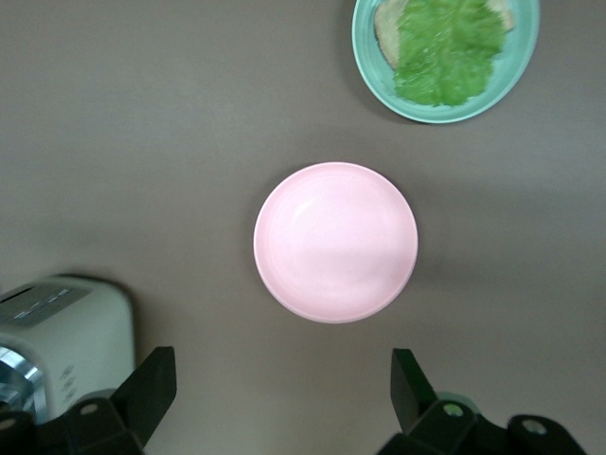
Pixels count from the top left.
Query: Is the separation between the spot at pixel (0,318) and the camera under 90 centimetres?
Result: Yep
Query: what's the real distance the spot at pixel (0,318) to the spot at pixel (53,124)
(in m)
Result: 0.239 metres
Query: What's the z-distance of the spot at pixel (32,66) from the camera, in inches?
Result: 17.4 inches
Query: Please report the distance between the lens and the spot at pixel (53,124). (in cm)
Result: 45.4 centimetres
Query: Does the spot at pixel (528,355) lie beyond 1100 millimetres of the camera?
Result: Nope
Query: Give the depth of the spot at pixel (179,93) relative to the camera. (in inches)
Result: 17.4 inches
